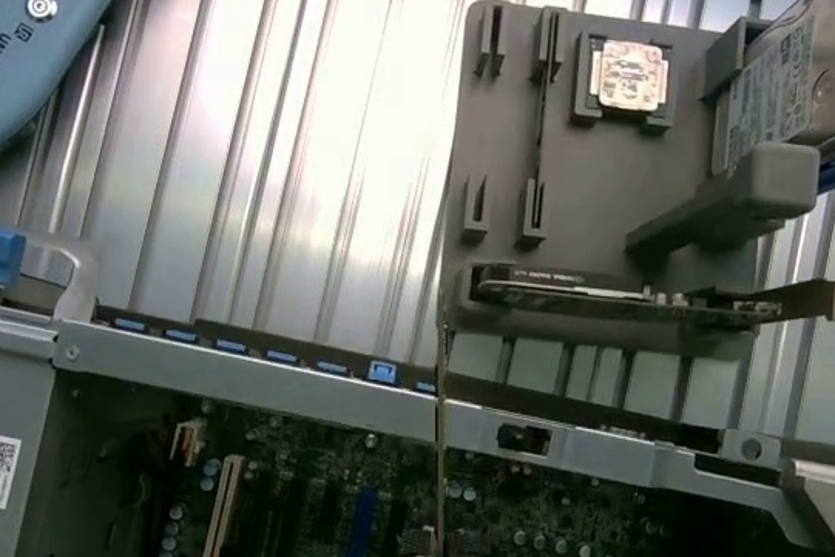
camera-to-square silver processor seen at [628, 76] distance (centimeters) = 38.3
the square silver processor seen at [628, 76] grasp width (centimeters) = 4.9
